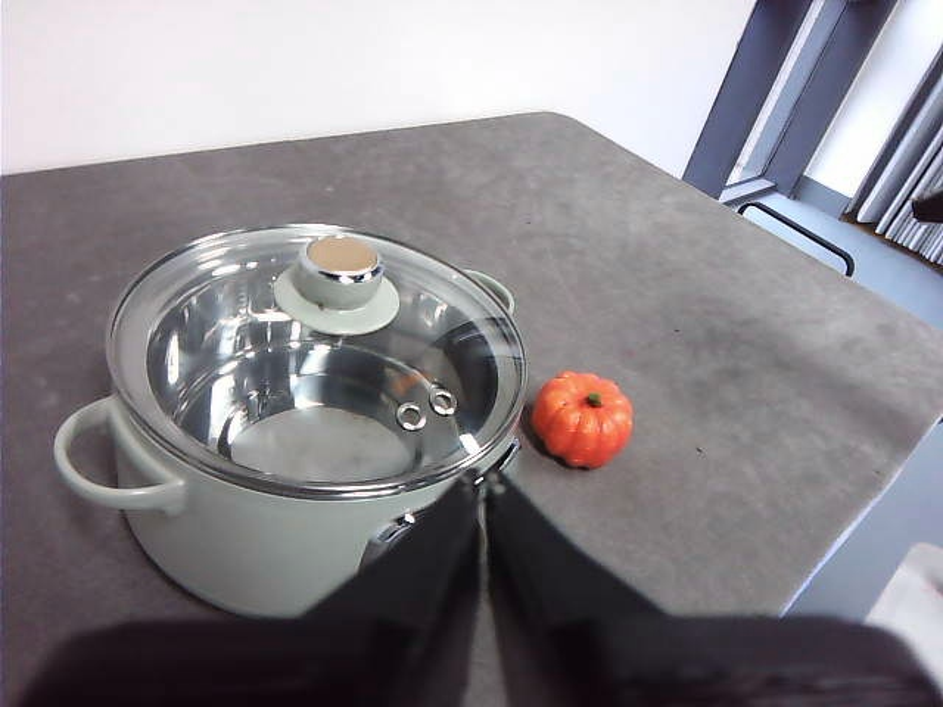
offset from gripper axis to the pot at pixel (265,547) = left: 109 millimetres, down: 138 millimetres
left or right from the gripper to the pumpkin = right
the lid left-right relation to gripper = left
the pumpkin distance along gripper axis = 363 millimetres
